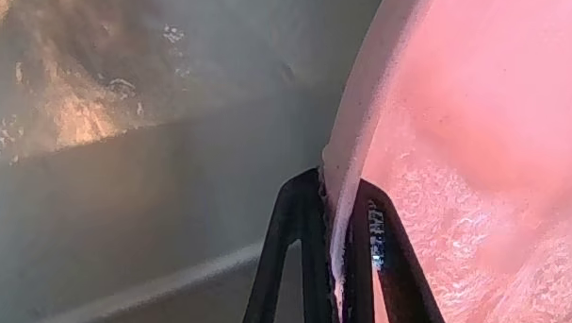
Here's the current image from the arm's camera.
pixel (136, 238)–pixel (537, 107) distance (inches): 12
dist pixel (416, 210) to pixel (74, 84) (inches): 10
pixel (416, 210) depth estimate (inches): 7
camera depth of pixel (537, 107) (inches): 7
